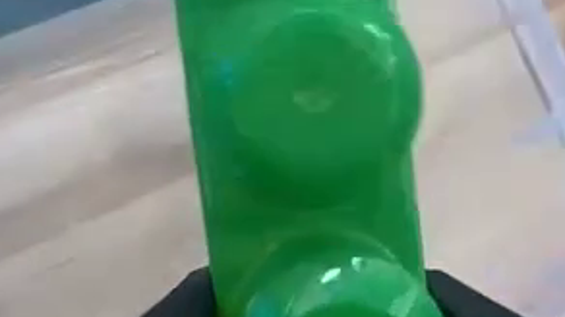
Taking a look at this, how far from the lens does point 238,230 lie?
0.09 m

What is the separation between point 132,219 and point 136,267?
21mm

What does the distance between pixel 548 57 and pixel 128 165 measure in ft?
0.59

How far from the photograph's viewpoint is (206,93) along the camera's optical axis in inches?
3.42

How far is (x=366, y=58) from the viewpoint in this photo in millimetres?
81

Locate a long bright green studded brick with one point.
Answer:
(302, 91)

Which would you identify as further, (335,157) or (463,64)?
(463,64)

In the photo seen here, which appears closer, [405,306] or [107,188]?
[405,306]

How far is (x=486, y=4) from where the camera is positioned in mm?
335

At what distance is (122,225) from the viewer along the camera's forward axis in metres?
0.26

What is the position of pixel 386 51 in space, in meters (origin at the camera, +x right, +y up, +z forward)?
(0.013, 0.014, 0.081)

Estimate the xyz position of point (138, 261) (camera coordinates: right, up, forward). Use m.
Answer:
(-0.061, -0.044, 0.261)

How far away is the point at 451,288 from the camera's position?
0.313 feet

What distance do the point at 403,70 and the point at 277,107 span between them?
0.67 inches

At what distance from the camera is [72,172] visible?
26.7 centimetres

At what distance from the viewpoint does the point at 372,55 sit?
8.1 cm

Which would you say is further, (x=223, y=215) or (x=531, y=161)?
(x=531, y=161)

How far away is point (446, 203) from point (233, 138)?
9.05 inches
